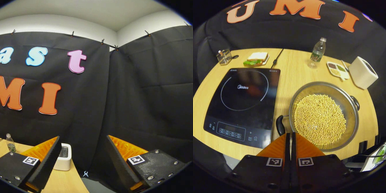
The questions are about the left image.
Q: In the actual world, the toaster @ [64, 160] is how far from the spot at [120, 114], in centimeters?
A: My estimate is 58.2 centimeters.
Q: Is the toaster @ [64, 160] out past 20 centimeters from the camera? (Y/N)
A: Y
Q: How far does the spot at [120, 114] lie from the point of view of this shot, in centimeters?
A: I'd say 76.2 centimeters.
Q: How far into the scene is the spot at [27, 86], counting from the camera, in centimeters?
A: That's 57.6 centimeters.
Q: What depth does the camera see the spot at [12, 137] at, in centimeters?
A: Approximately 47.7 centimeters.
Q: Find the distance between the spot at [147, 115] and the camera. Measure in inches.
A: Around 21.7 inches.
